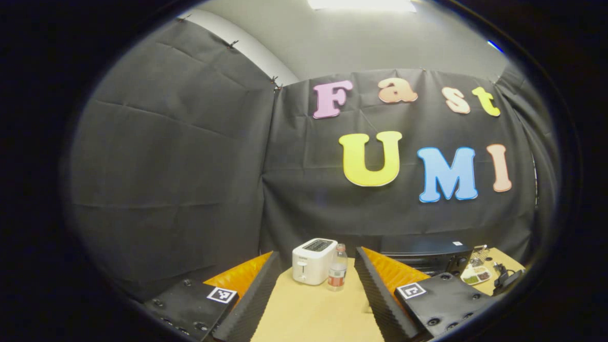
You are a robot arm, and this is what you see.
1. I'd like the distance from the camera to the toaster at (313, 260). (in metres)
0.519
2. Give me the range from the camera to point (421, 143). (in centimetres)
73.0
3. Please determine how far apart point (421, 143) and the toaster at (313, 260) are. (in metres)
0.852
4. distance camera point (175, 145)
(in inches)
22.8
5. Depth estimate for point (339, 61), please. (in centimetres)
214.5
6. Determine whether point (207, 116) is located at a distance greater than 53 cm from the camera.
yes
